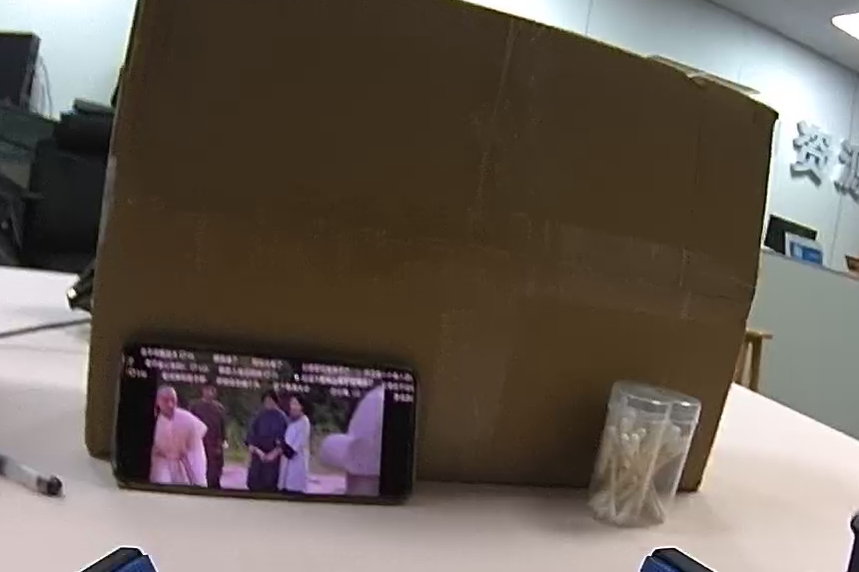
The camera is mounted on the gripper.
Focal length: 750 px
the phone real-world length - 0.164 m
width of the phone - 0.077 m
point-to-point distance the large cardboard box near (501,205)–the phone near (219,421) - 0.200 m
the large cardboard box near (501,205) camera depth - 0.420 m
